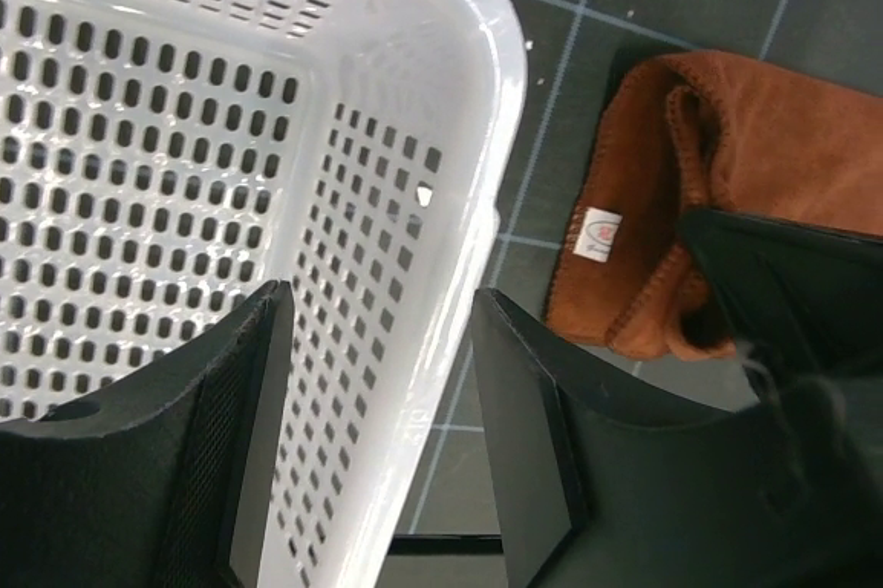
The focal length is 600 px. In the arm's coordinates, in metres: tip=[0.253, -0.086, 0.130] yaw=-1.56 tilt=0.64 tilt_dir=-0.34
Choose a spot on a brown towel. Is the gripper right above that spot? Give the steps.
Brown towel: at (727, 132)
Going straight down, the gripper lands at: (331, 215)
Offset right in the picture ≈ 0.166 m
Offset up in the picture ≈ 0.026 m
Picture right, in the arm's axes = (cos(yaw), sin(yaw)) = (cos(-1.56), sin(-1.56)) = (0.011, -1.000)
Picture up, in the arm's axes = (-sin(yaw), cos(yaw)) = (1.000, 0.011)
Move = offset right × picture right + offset up × picture up = 0.166 × (0.011, -1.000) + 0.026 × (1.000, 0.011) = (0.028, -0.166) m
Goal = tip + move = (0.253, -0.086) + (0.028, -0.166) = (0.281, -0.252) m
Distance to move = √(0.028² + (-0.166)²) = 0.168 m
Lined up (within 0.02 m)? 0.168 ≥ 0.02, so no
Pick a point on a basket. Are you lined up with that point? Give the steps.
Basket: at (201, 75)
Going straight down, the gripper lands at: (331, 215)
Offset right in the picture ≈ -0.043 m
Offset up in the picture ≈ 0.048 m
Picture right, in the arm's axes = (cos(yaw), sin(yaw)) = (cos(-1.56), sin(-1.56)) = (0.011, -1.000)
Picture up, in the arm's axes = (-sin(yaw), cos(yaw)) = (1.000, 0.011)
Move = offset right × picture right + offset up × picture up = -0.043 × (0.011, -1.000) + 0.048 × (1.000, 0.011) = (0.048, 0.044) m
Goal = tip + move = (0.253, -0.086) + (0.048, 0.044) = (0.301, -0.042) m
Distance to move = √(0.048² + 0.044²) = 0.065 m
Lined up (within 0.02 m)? 0.065 ≥ 0.02, so no
